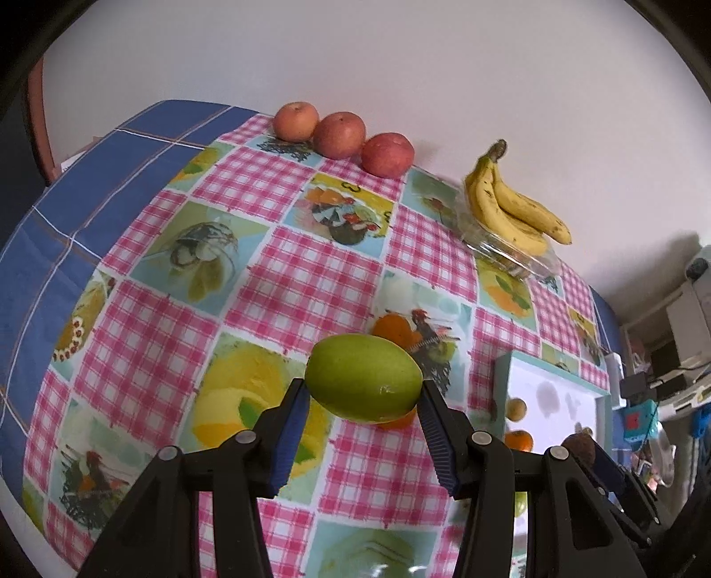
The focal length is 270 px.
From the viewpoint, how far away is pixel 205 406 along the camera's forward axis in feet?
0.589

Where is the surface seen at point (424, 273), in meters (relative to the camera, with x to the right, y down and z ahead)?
(0.072, -0.045, 0.301)

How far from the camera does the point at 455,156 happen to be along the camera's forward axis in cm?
39.1

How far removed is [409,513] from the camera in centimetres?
18.8

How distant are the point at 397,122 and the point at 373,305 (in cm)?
32.5

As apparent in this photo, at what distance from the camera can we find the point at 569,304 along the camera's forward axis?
412 millimetres

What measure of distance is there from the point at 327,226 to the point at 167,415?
0.802 feet

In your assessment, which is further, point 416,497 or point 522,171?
point 522,171

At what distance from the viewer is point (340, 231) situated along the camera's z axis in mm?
291

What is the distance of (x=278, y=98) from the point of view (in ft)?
1.170

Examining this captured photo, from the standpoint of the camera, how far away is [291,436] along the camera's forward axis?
0.082 m

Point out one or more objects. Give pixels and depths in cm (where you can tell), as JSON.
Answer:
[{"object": "green mango", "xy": [362, 377], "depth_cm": 9.8}, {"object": "checked worktop", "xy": [289, 284], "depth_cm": 24.8}, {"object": "clear box", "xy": [511, 253]}]

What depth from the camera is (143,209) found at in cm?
22.8

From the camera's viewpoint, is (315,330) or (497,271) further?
(497,271)

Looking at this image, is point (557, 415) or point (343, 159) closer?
point (557, 415)

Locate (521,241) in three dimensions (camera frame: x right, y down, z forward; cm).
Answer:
(21.9, -9.6, 31.4)

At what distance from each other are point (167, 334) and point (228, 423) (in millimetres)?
93

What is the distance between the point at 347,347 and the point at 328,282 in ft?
0.550
